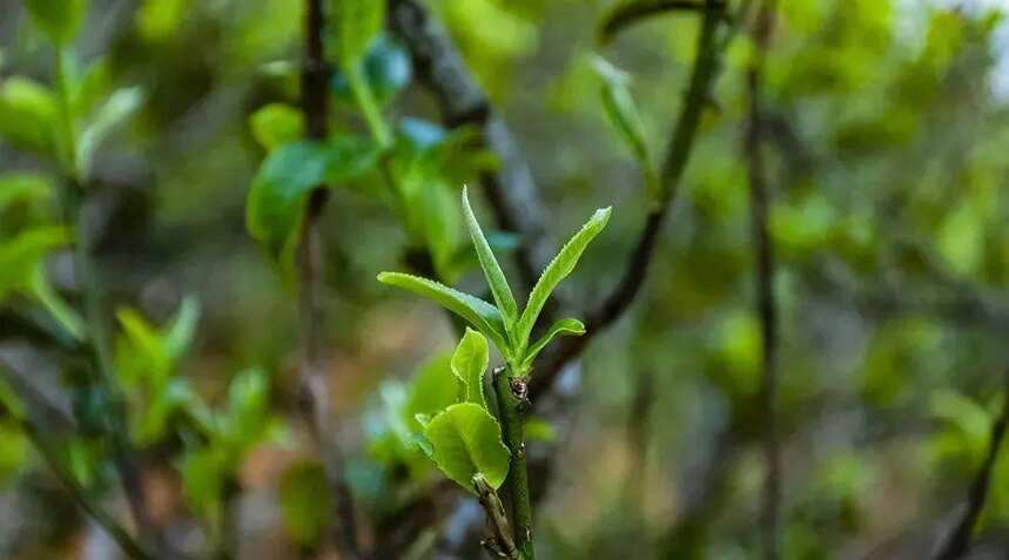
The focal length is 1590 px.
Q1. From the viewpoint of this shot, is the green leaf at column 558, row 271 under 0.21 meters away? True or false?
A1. False

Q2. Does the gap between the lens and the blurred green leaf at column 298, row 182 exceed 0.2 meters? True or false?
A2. True

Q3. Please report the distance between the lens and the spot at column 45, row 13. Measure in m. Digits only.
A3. 0.479

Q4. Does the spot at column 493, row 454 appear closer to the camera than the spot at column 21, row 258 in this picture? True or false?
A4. True

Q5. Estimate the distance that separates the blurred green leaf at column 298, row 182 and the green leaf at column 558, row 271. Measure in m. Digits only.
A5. 0.124

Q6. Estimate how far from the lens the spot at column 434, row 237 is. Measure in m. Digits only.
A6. 0.470

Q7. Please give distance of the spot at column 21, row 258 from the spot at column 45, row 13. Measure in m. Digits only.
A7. 0.077

